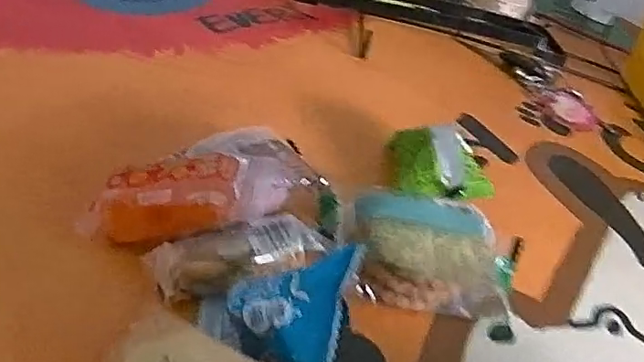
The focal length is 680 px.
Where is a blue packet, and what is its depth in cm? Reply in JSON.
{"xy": [290, 317], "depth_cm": 18.8}
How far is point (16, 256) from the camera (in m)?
0.240
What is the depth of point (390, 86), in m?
0.388
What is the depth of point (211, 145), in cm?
26.4
